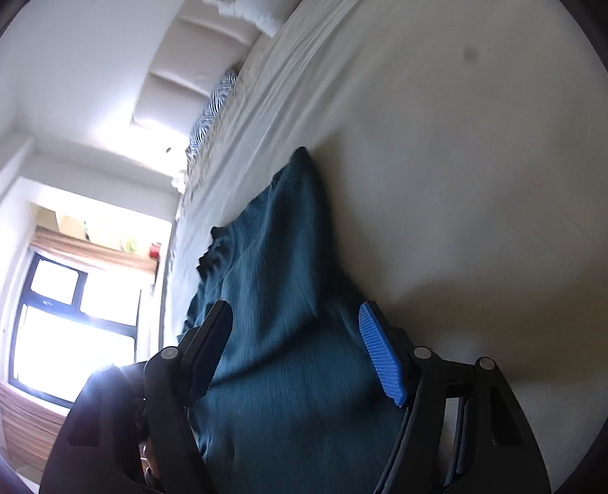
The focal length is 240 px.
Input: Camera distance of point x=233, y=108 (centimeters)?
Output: Maybe 84.0 centimeters.
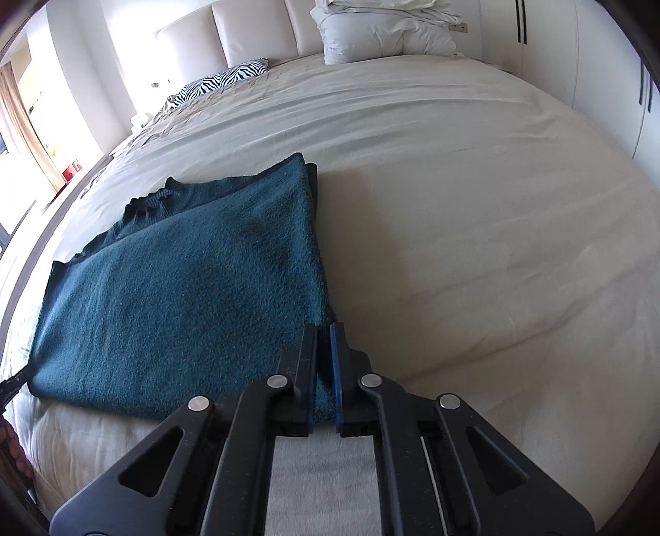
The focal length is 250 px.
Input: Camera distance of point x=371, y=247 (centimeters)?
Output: Maybe 21.1 centimeters.
